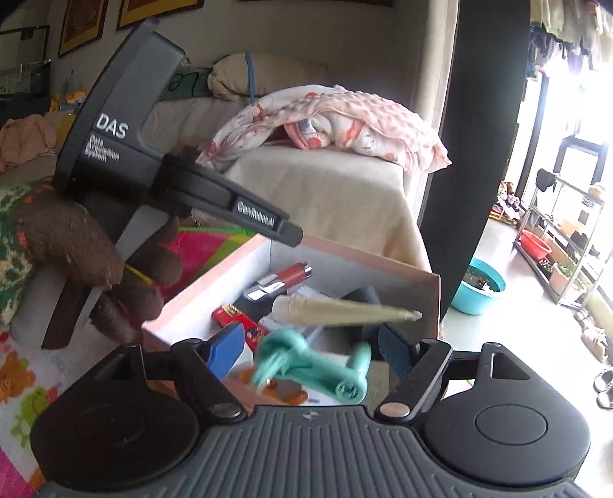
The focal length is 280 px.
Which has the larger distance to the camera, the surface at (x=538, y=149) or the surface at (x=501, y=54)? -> The surface at (x=538, y=149) is the farther one.
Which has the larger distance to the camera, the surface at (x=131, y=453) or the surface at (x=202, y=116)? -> The surface at (x=202, y=116) is the farther one.
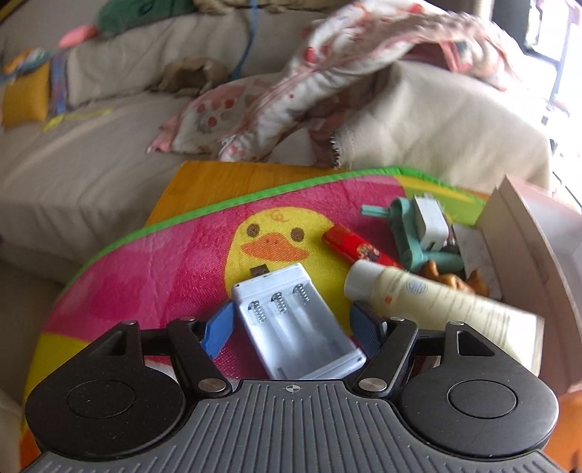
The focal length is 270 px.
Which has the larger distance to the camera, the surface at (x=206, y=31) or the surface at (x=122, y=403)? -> The surface at (x=206, y=31) is the farther one.
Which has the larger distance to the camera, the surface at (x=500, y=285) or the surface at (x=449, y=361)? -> The surface at (x=500, y=285) is the farther one.
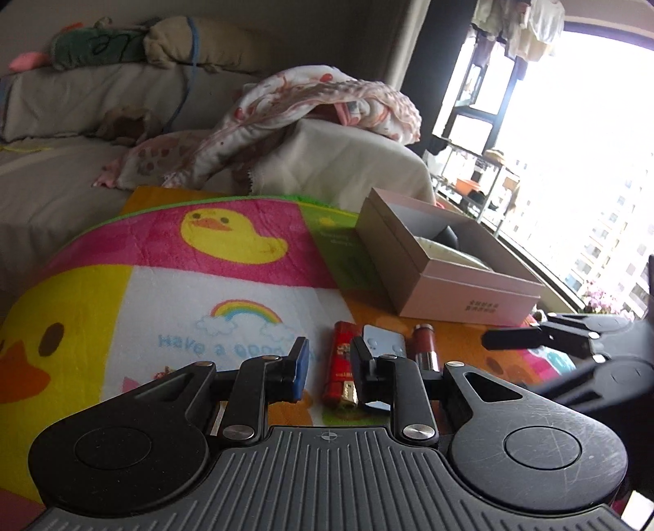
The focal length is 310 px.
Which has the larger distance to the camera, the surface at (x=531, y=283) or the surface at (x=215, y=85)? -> The surface at (x=215, y=85) is the farther one.
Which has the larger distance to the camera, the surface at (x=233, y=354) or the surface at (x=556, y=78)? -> The surface at (x=556, y=78) is the farther one.
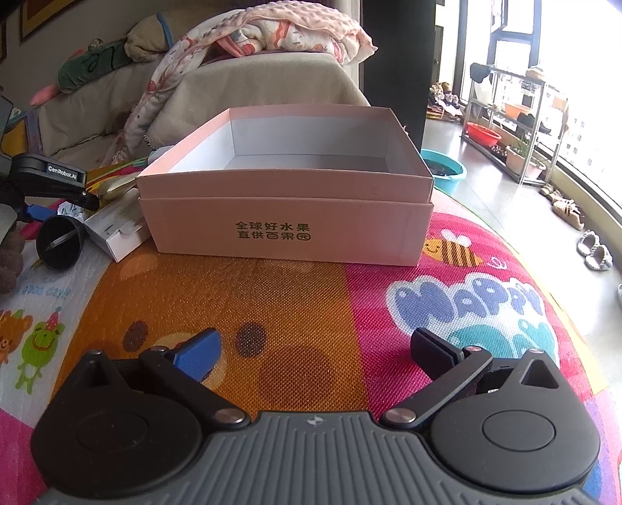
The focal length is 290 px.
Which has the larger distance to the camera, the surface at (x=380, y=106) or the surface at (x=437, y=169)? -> The surface at (x=437, y=169) is the farther one.
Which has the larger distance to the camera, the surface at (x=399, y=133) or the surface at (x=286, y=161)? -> The surface at (x=286, y=161) is the farther one.
